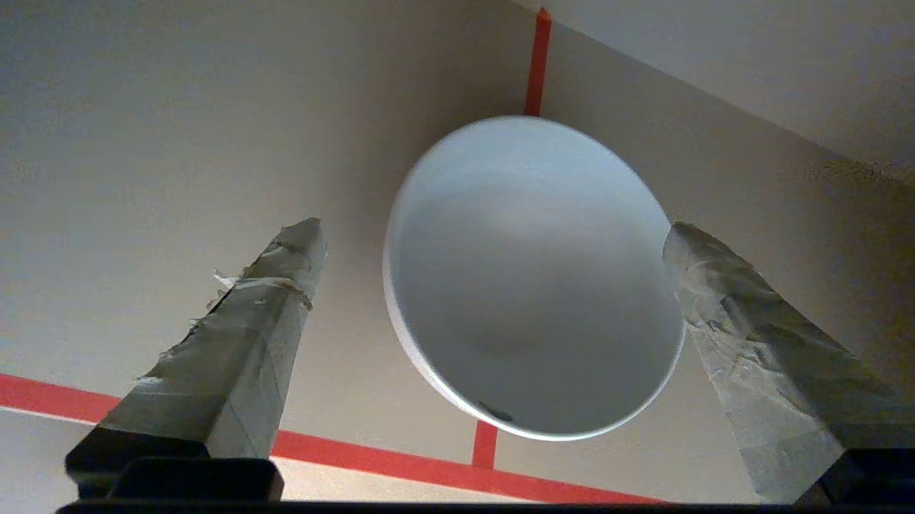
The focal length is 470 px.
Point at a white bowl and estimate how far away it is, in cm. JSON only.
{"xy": [535, 311], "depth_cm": 19.4}
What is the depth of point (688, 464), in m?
0.223
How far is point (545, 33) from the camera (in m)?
0.269
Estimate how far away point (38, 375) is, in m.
0.150
